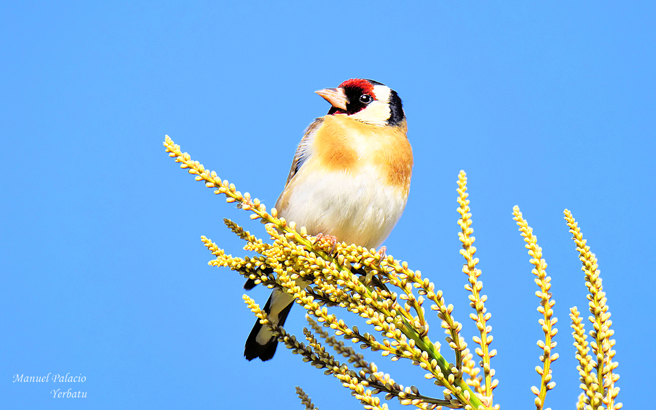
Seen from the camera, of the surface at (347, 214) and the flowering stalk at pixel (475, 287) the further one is the surface at (347, 214).
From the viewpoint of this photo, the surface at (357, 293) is 275mm away.
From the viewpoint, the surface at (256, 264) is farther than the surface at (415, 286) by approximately 48mm.
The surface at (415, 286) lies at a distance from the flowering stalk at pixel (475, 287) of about 23mm.
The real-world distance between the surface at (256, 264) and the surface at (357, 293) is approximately 58mm.
